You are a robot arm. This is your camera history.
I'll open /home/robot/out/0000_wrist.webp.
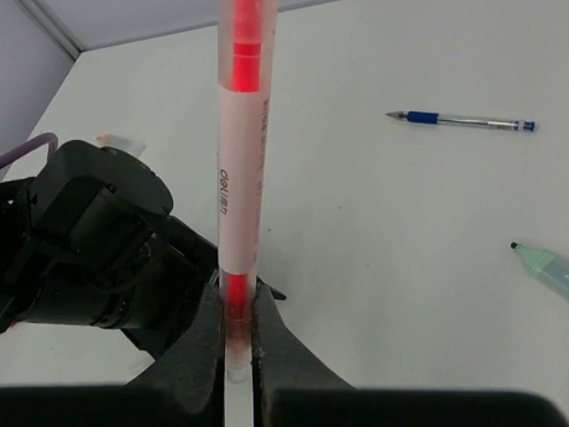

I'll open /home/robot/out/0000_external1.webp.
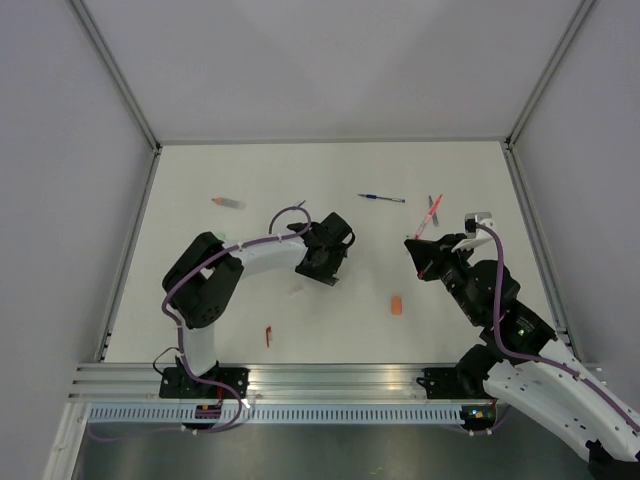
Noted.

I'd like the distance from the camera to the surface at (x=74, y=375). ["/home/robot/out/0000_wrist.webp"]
Around 49.3 cm.

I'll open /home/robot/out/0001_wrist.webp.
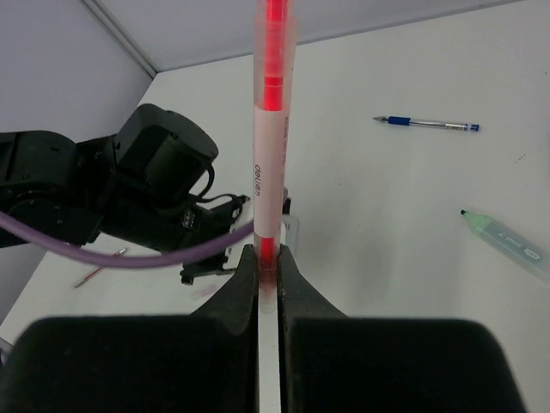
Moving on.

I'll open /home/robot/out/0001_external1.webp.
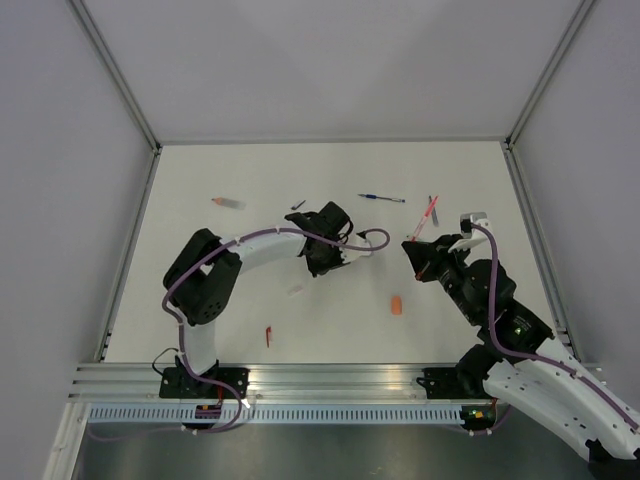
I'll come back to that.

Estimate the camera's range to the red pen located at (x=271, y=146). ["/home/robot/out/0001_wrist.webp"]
Around 9.4 cm.

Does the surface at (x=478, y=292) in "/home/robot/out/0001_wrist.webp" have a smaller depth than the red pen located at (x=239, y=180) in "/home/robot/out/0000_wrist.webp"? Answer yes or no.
No.

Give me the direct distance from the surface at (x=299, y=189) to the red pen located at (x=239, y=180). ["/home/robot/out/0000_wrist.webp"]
Around 41.2 cm.

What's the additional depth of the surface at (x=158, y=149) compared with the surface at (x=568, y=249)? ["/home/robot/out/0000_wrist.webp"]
Around 26.9 cm.

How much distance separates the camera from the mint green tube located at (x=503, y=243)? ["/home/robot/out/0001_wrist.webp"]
Around 32.8 cm.

